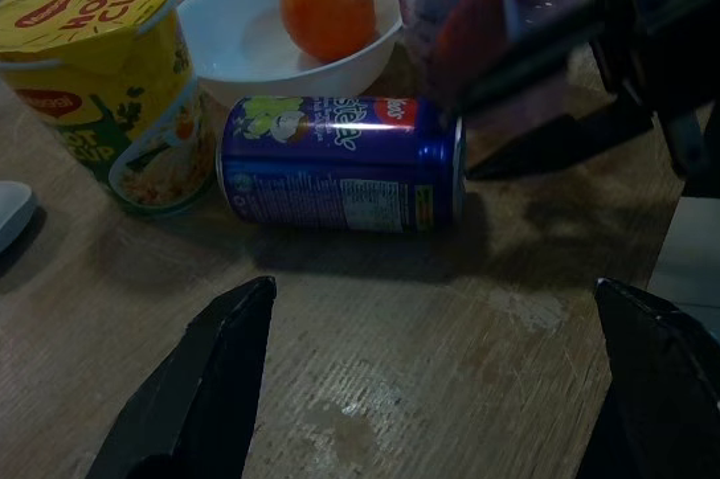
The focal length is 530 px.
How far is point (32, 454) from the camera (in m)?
0.217
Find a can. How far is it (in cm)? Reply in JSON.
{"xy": [364, 163], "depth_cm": 23.5}
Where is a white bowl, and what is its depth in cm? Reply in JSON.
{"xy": [244, 53], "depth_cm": 38.5}
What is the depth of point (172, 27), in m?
0.248
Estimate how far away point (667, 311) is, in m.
0.087
